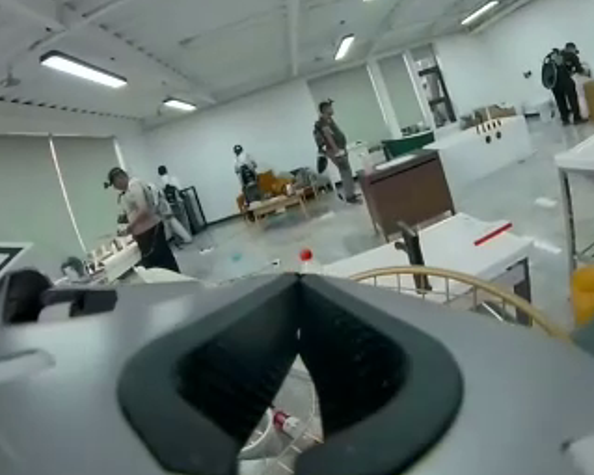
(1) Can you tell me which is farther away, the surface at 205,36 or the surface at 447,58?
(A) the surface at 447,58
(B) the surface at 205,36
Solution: (A)
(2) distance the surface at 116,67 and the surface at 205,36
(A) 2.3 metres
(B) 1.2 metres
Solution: (B)
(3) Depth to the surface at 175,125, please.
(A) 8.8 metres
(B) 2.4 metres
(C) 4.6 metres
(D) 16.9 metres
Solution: (C)
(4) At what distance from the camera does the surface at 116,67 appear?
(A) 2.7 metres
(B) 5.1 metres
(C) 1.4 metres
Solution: (A)
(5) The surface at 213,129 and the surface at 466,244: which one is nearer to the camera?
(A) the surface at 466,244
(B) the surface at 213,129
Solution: (A)
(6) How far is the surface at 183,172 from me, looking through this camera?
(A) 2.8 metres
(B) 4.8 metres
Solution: (B)
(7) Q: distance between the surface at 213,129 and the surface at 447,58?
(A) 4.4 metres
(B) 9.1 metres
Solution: (A)
